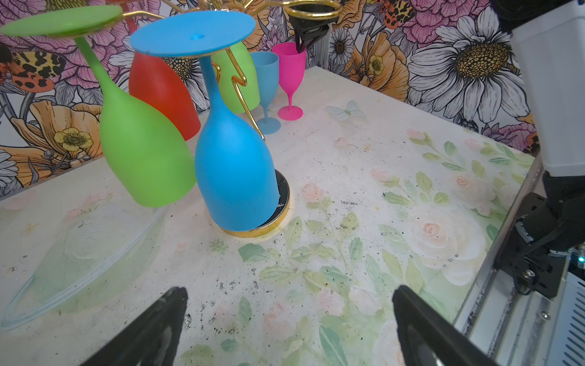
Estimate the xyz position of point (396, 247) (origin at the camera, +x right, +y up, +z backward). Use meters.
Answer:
(0.174, -0.101, -0.368)

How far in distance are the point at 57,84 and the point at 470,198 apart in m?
0.872

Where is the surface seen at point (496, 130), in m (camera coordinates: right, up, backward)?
(0.561, 0.135, -0.597)

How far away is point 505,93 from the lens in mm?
548

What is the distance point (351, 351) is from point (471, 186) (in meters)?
0.391

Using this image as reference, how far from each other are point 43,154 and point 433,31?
3.358 ft

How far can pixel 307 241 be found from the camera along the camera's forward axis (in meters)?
0.376

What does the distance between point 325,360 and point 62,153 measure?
2.257ft

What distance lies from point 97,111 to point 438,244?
0.773m

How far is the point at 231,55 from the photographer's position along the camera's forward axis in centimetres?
22.8

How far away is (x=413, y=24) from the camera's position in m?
0.616

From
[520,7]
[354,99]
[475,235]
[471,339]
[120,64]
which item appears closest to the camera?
[520,7]

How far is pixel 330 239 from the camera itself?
378mm

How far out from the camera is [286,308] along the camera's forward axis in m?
0.312

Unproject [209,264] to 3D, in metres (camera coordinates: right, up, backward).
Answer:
(-0.136, -0.123, -0.353)

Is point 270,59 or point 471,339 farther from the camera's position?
point 270,59

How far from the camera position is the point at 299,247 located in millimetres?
369

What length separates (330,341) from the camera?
0.287m

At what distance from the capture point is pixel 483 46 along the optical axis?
1.751 ft

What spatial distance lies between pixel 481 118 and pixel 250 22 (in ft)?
2.405

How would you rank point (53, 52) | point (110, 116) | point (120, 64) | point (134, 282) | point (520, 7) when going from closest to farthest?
point (110, 116) < point (520, 7) < point (134, 282) < point (53, 52) < point (120, 64)

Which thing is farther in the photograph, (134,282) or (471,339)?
(134,282)
